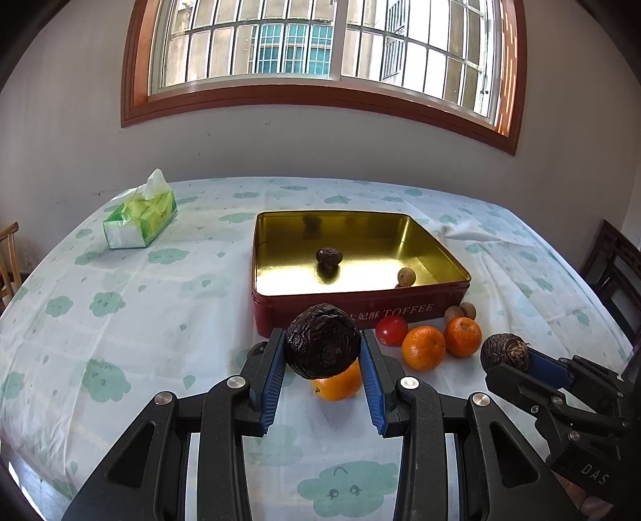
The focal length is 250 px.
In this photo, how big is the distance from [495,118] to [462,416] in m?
1.179

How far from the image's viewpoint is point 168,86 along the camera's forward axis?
1.987 ft

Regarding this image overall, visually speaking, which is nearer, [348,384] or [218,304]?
[348,384]

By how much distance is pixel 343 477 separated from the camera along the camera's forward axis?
124mm

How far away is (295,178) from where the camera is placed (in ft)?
2.126

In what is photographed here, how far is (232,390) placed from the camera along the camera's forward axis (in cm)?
7.4

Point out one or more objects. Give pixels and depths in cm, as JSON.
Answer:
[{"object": "red toffee tin", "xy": [361, 313], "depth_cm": 22.4}, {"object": "small brown fruit", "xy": [406, 277], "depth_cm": 28.8}, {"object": "dark wrinkled fruit", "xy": [323, 347], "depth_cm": 10.6}, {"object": "green tissue box", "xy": [141, 217], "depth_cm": 30.6}]

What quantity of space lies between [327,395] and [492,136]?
103.8cm

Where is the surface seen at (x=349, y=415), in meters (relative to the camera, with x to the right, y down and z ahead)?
(0.021, 0.111, 0.167)

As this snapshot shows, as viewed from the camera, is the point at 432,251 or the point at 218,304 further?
the point at 432,251

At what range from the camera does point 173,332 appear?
209 millimetres

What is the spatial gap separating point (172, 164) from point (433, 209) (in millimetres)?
832

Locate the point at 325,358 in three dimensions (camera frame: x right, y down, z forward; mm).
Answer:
(2, 39, 106)

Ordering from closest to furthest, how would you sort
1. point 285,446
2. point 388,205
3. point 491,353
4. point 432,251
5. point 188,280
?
point 491,353, point 285,446, point 188,280, point 432,251, point 388,205

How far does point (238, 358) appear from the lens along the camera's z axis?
0.198m

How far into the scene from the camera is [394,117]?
662 millimetres

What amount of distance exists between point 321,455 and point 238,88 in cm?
84.7

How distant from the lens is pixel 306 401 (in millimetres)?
174
